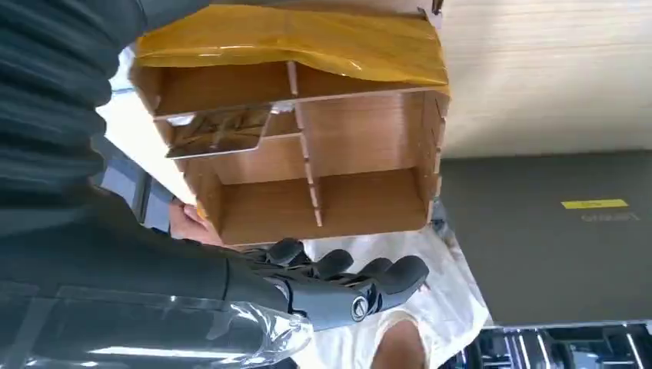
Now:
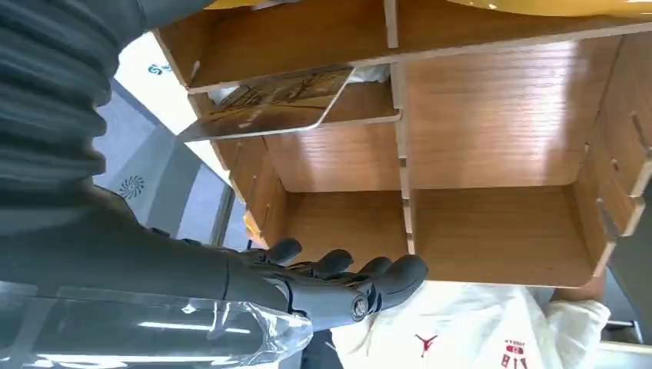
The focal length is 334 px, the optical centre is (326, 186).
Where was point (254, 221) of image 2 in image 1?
[202, 208]
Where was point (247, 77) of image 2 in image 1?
[200, 109]
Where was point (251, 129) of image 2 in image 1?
[217, 150]
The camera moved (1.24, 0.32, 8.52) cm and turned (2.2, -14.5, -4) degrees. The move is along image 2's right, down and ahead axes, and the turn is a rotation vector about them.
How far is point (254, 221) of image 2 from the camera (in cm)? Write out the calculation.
In image 1: (202, 208)
Lens distortion: small
Corrected for the turn = (202, 208) rotated by (-2.2, 14.5, 4) degrees = (290, 214)
Disparity in x = 290 - 254 = 36 px
Pixels from centre = 290 - 326 = -36 px
Depth = (focal length × move right - pixels from centre × move ahead) / disparity = (334 × 1.24 - (-36) × 8.52) / 36 = (414.16 - (-306.72)) / 36 = 720.88 / 36 = 20.0 cm
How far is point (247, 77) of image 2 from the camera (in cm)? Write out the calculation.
In image 1: (200, 109)
Lens distortion: small
Corrected for the turn = (200, 109) rotated by (-2.2, 14.5, 4) degrees = (295, 121)
Disparity in x = 295 - 247 = 48 px
Pixels from centre = 295 - 326 = -31 px
Depth = (focal length × move right - pixels from centre × move ahead) / disparity = (334 × 1.24 - (-31) × 8.52) / 48 = (414.16 - (-264.12)) / 48 = 678.28 / 48 = 14.1 cm
